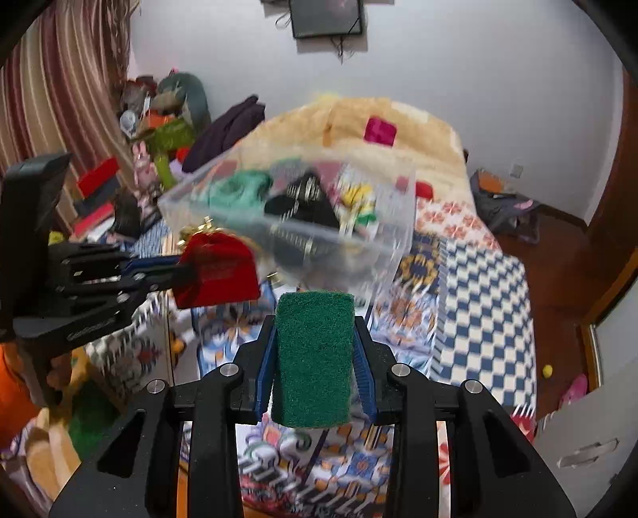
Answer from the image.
Q: Find the distance between the spot at x=195, y=122 and the spot at x=312, y=299. In metres, please. No need to be exact. Digits only.
A: 1.85
Q: Where in the image can you see the sponge?
A: x=312, y=358
Q: What depth does the camera see the spot at x=235, y=144 at in metres? No need to be exact. Digits only.
A: 0.75
